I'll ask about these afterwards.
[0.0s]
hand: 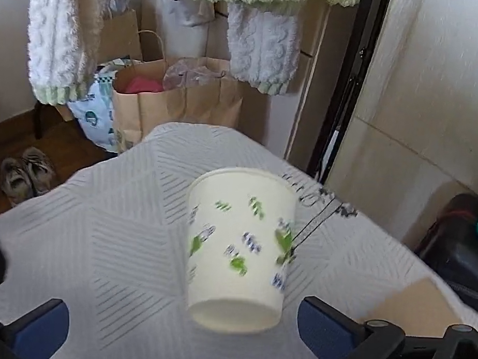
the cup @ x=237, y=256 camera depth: 196 mm
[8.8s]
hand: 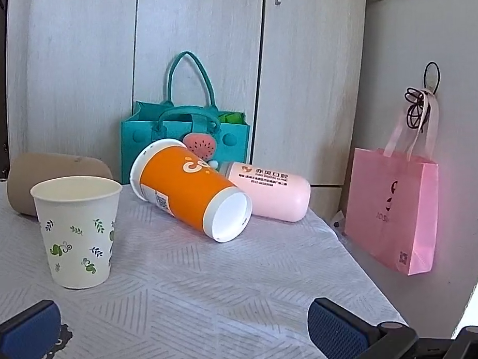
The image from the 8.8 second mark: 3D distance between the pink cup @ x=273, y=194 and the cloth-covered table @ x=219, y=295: 174 mm
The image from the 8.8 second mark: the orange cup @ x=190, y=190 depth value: 406 mm
